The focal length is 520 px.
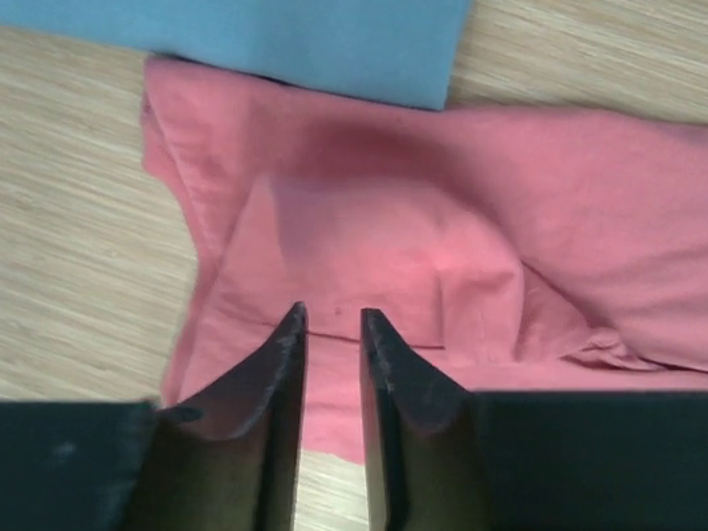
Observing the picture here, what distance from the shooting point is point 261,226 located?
0.280 meters

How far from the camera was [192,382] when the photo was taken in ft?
1.009

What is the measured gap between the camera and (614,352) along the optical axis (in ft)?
0.941

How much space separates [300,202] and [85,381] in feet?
0.706

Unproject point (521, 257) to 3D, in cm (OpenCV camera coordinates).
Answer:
(8.7, -0.4, 27.3)

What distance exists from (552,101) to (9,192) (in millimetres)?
310

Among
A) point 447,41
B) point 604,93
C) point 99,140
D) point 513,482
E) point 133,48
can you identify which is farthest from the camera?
point 99,140

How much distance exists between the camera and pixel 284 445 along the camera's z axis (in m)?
0.080

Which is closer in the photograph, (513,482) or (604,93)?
(513,482)

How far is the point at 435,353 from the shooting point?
29.6 cm

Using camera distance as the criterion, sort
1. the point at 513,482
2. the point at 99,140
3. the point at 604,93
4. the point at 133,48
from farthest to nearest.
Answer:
the point at 99,140, the point at 133,48, the point at 604,93, the point at 513,482

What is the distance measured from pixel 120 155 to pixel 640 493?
30.6cm

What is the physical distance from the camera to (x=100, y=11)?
0.747 ft

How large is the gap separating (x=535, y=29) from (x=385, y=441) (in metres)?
0.220

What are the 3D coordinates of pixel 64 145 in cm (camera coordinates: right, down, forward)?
(-16.4, -6.8, 29.1)

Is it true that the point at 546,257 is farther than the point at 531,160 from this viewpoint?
Yes

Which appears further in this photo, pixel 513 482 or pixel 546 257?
pixel 546 257

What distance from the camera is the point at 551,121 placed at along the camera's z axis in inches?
9.32

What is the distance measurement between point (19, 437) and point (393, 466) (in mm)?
45

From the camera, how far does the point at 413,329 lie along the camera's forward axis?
29.6 centimetres

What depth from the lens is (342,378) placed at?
0.976 feet

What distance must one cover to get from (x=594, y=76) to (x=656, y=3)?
0.121 ft

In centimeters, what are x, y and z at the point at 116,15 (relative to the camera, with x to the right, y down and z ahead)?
(-10.6, -11.2, 22.8)
